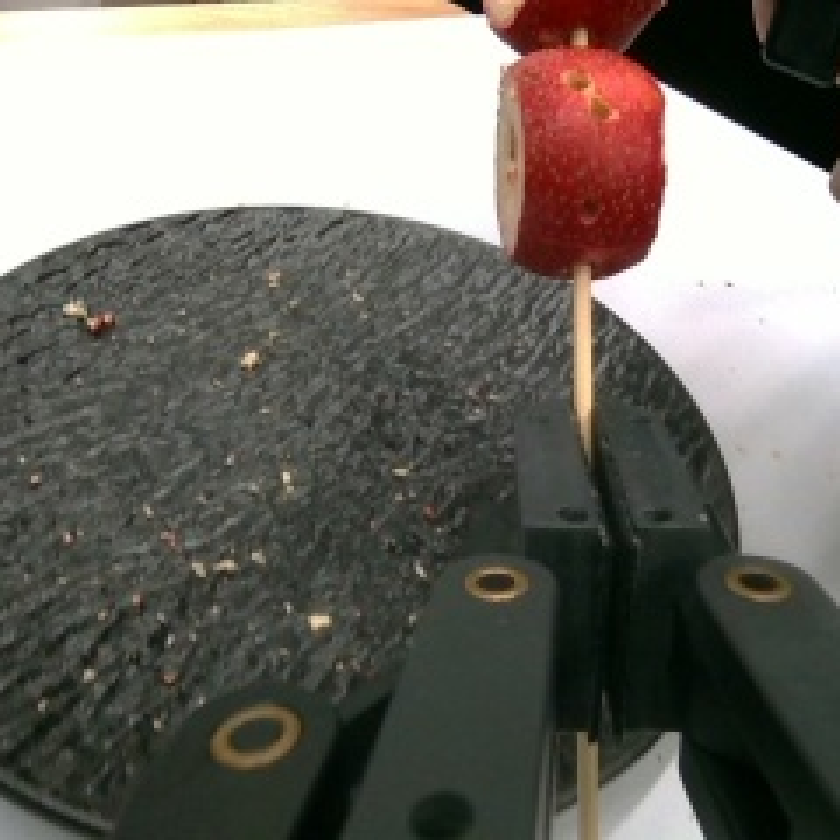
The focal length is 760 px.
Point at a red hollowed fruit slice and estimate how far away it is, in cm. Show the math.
Position in the image: (579, 176)
Endpoints: (581, 50), (581, 264)
Span in the image = 264 − 50 = 214 px
Actual span ≈ 2.7 cm
Depth = focal length × actual span / span in the image = 760 × 2.7 / 214 = 9.6 cm
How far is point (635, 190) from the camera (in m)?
0.096
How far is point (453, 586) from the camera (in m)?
0.071
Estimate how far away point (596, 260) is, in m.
0.100
